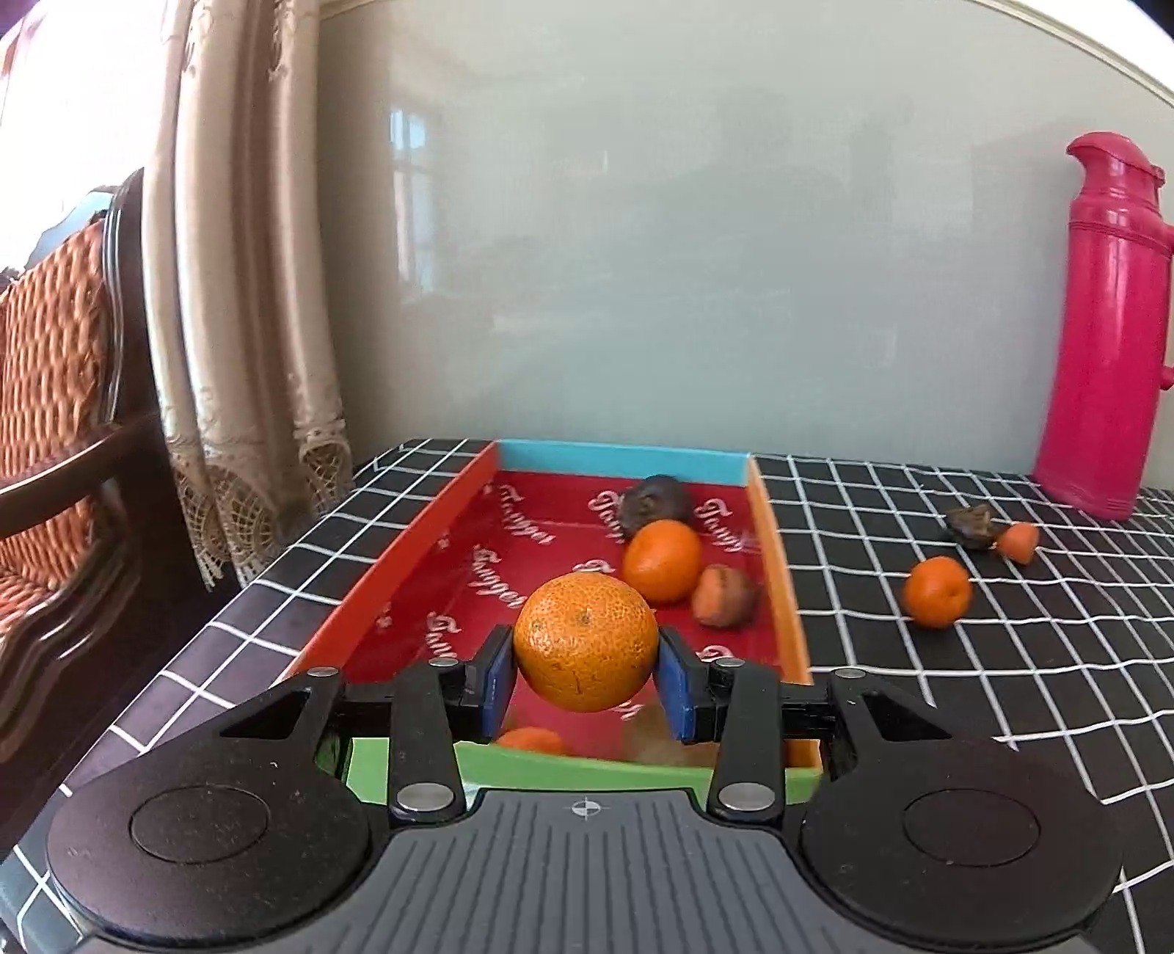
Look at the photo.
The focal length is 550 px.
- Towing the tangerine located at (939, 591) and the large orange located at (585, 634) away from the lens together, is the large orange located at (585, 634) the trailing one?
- yes
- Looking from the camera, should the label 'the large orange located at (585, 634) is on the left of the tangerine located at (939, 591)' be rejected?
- no
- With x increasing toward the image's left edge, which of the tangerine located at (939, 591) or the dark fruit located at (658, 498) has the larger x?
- the dark fruit
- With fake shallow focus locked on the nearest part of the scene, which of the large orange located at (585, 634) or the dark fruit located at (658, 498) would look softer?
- the dark fruit
